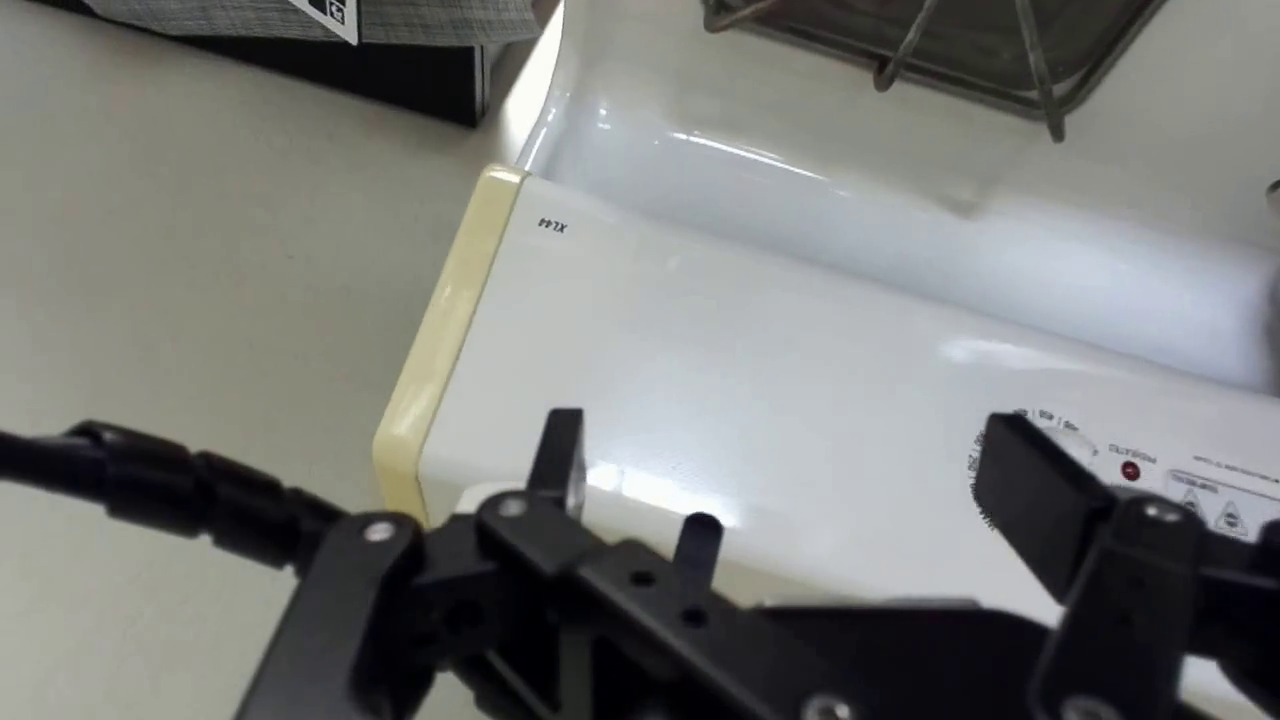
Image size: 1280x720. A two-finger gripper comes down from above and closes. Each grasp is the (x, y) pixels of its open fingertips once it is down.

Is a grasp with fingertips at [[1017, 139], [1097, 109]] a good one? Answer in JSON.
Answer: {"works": true}

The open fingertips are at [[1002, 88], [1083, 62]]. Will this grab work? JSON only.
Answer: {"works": true}

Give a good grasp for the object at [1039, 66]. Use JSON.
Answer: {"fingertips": [[1012, 87], [1071, 63]]}

